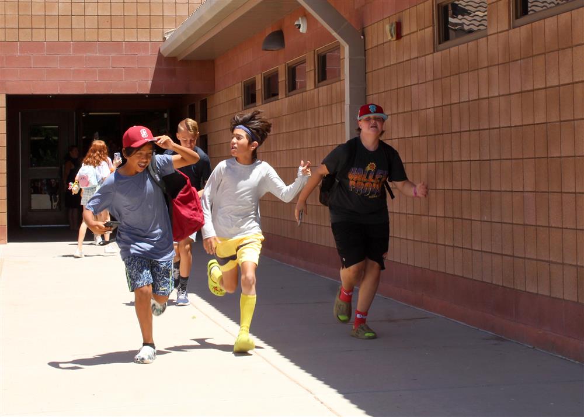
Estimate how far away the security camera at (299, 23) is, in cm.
1225.8
